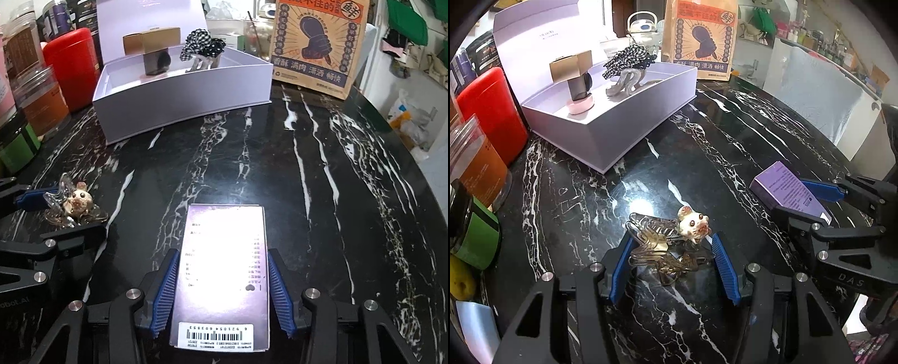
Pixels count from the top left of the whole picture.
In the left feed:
Operator: Does the gap between the lens and the point at (252,158) exceed 17in?
Robot: no
Operator: whats closer to the camera the black marble tabletop seen at (310,158) or the point at (354,137)
Robot: the black marble tabletop seen at (310,158)
Operator: I need to know if the point at (131,179) is closer than 3in to the camera.
Robot: no
Operator: Seen from the camera, which is farther off, the point at (364,308) or the point at (181,104)?
Robot: the point at (181,104)
Operator: Find the depth of the point at (77,234). (Unit: inches)
Robot: 4.2in
